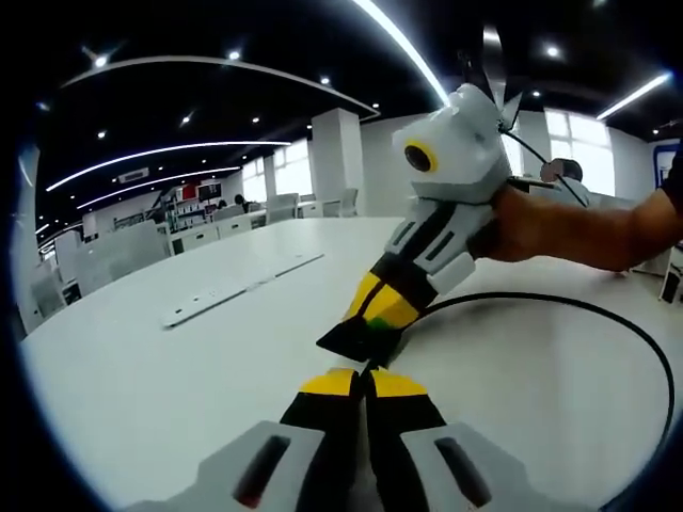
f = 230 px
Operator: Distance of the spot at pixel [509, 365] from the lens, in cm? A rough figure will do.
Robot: 11 centimeters or so.
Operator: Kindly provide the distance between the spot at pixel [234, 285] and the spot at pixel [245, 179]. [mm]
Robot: 6529 millimeters or so.
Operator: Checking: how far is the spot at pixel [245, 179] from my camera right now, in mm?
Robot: 5598 millimeters.
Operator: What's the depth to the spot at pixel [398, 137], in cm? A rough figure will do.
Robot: The depth is 15 centimeters.
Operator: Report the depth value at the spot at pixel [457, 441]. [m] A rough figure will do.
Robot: Roughly 0.05 meters from the viewpoint.
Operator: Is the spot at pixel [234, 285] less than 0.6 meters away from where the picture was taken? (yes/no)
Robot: yes
